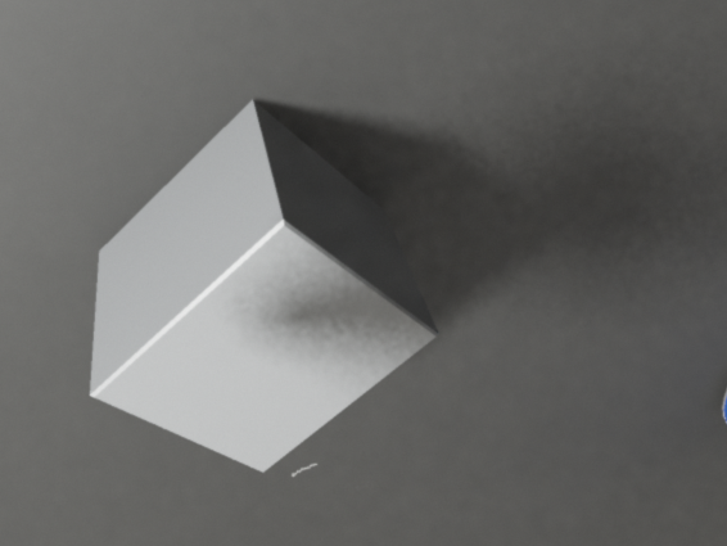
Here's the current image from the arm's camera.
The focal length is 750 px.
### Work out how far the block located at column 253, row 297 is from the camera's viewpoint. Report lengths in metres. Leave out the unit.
0.130

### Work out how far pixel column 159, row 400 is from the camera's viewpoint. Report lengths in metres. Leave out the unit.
0.141

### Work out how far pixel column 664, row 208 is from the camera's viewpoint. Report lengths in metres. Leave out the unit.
0.201

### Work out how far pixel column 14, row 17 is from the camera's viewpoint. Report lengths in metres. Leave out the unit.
0.134

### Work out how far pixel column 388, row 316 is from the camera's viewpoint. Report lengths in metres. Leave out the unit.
0.140

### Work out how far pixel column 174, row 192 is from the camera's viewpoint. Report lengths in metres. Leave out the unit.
0.157

